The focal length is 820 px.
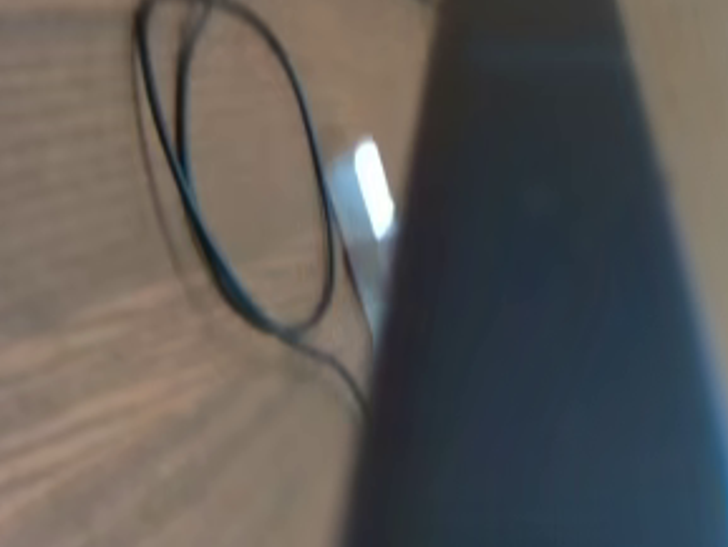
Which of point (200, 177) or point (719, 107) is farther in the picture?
point (719, 107)

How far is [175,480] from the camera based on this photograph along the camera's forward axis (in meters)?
0.34

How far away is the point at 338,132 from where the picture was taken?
590mm

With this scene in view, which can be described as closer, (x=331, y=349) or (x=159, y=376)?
(x=159, y=376)

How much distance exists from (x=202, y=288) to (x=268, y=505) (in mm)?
111

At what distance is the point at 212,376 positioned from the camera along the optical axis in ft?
1.24

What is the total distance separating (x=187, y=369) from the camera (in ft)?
1.18

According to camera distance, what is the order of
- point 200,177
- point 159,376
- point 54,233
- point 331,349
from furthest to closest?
point 331,349 > point 200,177 > point 159,376 > point 54,233

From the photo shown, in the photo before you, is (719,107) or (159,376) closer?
(159,376)

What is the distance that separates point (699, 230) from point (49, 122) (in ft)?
2.47

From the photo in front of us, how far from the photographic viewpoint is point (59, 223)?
30.0cm

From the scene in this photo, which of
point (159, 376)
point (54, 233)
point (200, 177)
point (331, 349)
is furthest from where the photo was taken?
point (331, 349)

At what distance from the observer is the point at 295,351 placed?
0.46 metres

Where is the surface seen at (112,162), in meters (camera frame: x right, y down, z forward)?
(-0.098, -0.044, 0.335)

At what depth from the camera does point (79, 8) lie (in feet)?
1.09

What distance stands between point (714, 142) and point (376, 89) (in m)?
0.41

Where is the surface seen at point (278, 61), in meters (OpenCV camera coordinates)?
(-0.051, -0.129, 0.508)

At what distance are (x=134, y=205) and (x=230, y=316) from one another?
0.08 meters

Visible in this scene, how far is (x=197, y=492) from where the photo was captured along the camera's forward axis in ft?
1.15

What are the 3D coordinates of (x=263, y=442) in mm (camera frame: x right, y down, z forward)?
(-48, 83, 411)

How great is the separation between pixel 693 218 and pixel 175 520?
722mm

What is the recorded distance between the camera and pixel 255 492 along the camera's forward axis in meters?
0.40

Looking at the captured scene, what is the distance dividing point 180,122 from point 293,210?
0.383 feet
